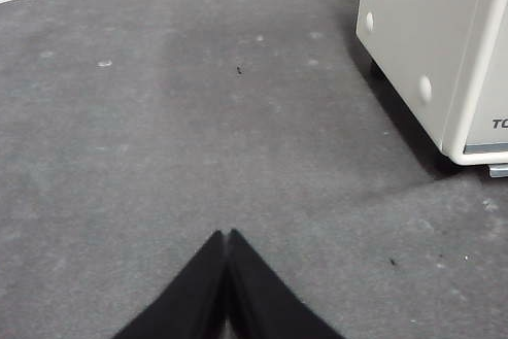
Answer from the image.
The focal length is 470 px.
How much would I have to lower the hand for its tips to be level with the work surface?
approx. 11.8 cm
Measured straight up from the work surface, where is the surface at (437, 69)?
approx. 7.6 cm
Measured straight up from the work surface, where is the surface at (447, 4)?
approx. 11.5 cm
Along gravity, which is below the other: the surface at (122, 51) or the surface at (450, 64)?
the surface at (122, 51)
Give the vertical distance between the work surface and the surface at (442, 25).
approx. 10.2 cm
